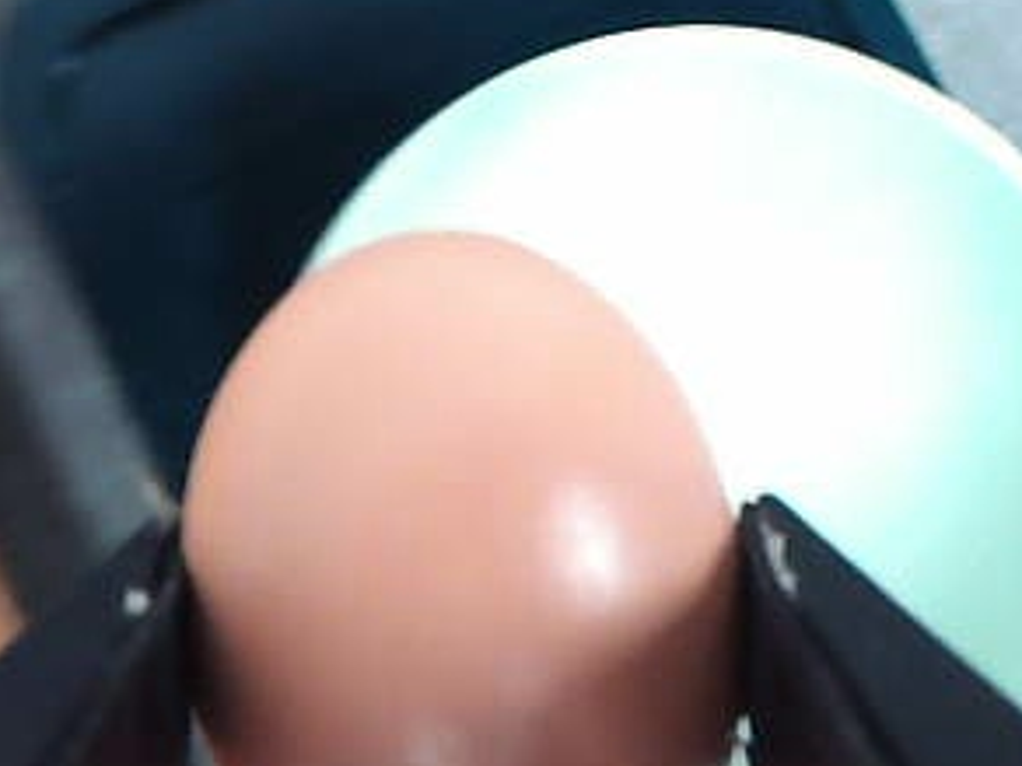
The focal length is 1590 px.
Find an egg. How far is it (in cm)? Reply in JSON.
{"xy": [456, 522], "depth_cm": 10.4}
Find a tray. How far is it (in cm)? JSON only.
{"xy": [201, 85], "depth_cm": 29.5}
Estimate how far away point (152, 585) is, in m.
0.112
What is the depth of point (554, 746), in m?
0.102
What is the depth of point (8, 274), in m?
0.286
